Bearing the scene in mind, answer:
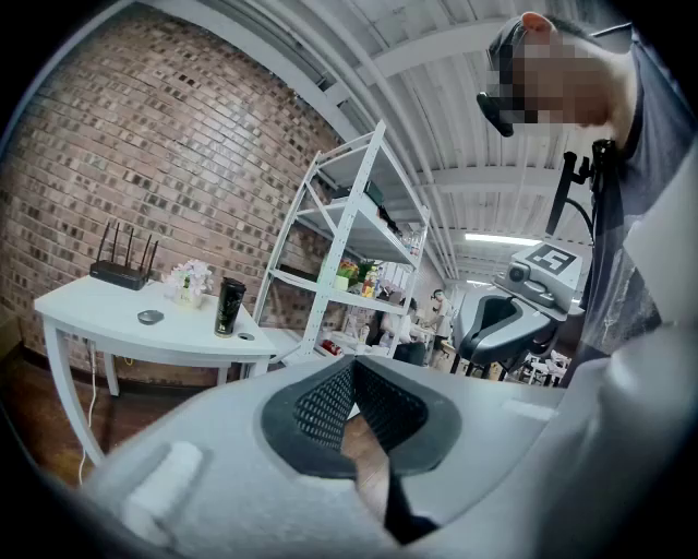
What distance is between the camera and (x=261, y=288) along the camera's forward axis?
103.2 centimetres

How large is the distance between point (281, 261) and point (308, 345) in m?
0.708

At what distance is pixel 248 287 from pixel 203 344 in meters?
0.630

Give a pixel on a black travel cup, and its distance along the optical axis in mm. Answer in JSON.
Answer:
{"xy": [229, 306], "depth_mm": 490}

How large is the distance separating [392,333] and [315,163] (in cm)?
168.9

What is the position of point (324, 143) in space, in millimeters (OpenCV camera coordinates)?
(-226, -1126, 1181)

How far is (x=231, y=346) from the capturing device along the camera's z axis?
0.459m

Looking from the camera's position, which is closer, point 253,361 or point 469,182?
point 253,361

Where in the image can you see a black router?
(119, 273)

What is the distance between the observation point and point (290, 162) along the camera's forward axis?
1.031 meters

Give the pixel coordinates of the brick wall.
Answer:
[164,152]

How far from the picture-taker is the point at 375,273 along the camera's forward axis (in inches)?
38.11

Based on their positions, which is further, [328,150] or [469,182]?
[469,182]

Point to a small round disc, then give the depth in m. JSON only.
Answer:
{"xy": [245, 336], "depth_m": 0.568}

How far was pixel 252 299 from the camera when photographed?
100.1cm

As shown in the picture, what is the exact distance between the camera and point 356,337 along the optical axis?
1682mm

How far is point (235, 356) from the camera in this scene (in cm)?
44.6

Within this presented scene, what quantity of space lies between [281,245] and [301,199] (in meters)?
0.375

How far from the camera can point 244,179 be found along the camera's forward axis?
854 millimetres

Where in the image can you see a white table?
(110, 326)

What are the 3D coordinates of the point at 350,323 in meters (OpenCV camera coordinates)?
(-0.002, 0.505, 1.661)

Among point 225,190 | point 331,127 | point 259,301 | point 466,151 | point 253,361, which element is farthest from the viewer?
point 466,151
